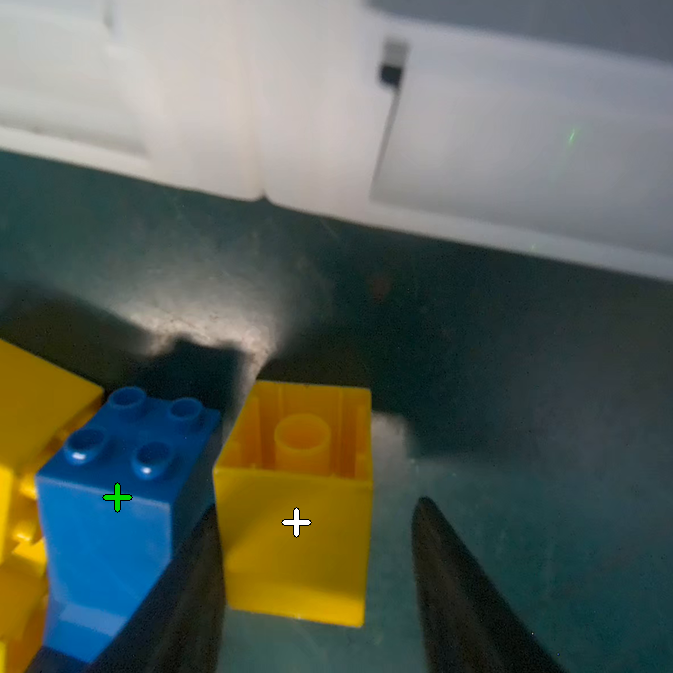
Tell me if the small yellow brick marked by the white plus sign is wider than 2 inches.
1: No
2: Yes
1
